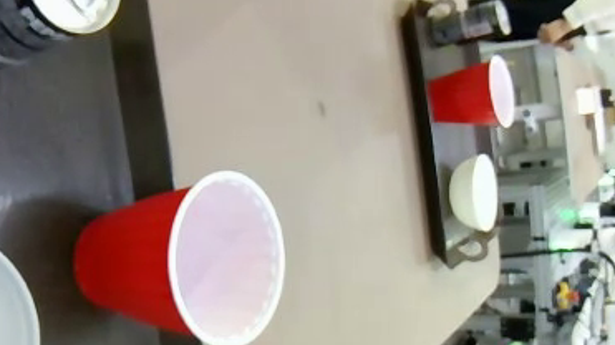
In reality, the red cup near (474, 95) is eight centimetres wide.
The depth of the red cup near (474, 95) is seventy-nine centimetres.
